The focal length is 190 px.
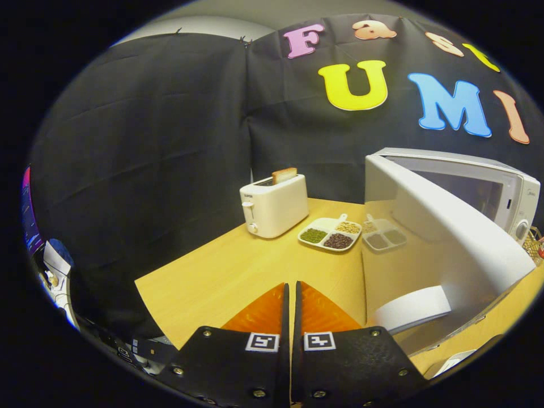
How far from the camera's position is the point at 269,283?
1.148 feet

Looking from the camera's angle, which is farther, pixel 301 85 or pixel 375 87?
pixel 301 85

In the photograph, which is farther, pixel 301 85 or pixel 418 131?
pixel 301 85

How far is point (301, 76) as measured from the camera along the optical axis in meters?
0.674

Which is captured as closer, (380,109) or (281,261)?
(281,261)

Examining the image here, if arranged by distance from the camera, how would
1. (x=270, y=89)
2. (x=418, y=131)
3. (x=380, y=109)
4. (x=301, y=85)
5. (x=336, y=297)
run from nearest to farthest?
1. (x=336, y=297)
2. (x=418, y=131)
3. (x=380, y=109)
4. (x=301, y=85)
5. (x=270, y=89)

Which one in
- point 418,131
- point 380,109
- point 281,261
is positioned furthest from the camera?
point 380,109

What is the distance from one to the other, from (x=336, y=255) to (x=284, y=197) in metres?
0.226

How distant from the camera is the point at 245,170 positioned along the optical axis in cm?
95.3

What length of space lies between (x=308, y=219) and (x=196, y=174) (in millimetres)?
545

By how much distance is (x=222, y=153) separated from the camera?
2.803 ft

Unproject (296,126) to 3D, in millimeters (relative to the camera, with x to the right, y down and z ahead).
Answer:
(103, -409, 781)

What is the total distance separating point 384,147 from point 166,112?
3.030ft

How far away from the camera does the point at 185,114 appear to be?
68.5 cm

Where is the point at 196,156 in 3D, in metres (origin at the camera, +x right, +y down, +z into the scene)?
(-0.346, -0.250, 0.774)

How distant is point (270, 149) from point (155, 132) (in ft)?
1.858

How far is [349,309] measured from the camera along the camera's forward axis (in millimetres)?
243

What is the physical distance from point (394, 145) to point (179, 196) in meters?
0.916

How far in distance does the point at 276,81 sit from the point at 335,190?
70.5cm

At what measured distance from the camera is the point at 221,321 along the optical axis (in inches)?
10.18

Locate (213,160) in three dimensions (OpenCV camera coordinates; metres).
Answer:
(-0.282, -0.238, 0.830)

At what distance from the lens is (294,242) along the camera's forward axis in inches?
19.11

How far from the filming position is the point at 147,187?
64.8 cm
